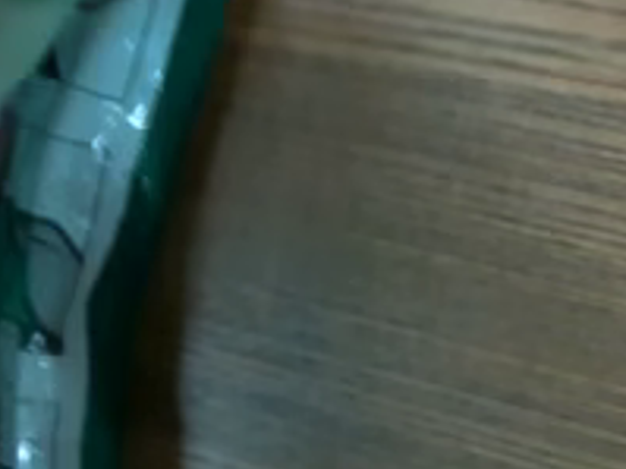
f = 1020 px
Question: Less than 3.1 inches between the lens and the point at (416,136)? Write 1 for yes and 0 for no.
Answer: 0

Question: Give me the depth of the point at (193,168).
Answer: 7.9 inches

Question: Estimate how far the point at (416,136) lies from the point at (231,369) in the physical scene.
Answer: 2.3 inches

Question: Say how far the point at (281,388) is from the point at (297,29).
Answer: 2.6 inches

Question: Could you check if the point at (297,29) is closer to the camera than 20 inches? Write 1 for yes and 0 for no.
Answer: 1

